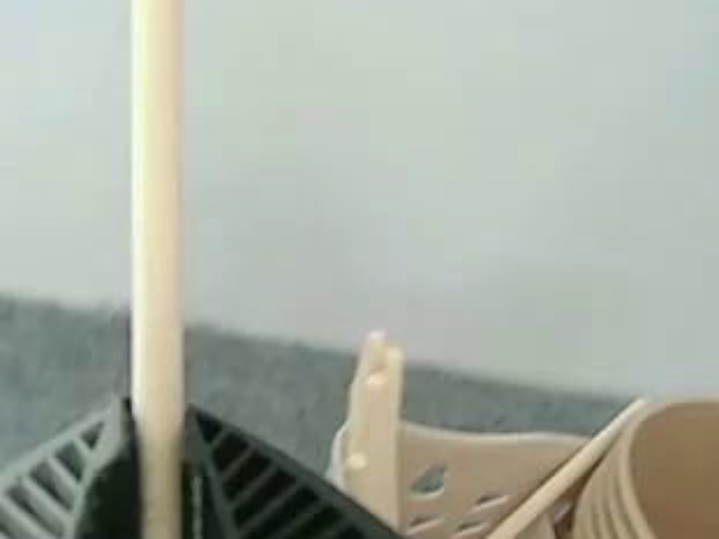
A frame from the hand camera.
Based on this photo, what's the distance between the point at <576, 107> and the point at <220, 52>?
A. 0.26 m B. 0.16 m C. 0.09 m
B. 0.16 m

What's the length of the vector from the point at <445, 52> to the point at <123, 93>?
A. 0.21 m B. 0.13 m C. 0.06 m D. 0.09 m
B. 0.13 m

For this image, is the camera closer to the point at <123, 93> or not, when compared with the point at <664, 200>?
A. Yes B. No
A. Yes

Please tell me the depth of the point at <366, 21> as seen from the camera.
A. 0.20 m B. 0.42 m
B. 0.42 m

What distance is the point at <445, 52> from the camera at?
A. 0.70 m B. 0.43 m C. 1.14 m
B. 0.43 m

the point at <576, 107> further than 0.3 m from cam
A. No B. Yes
B. Yes

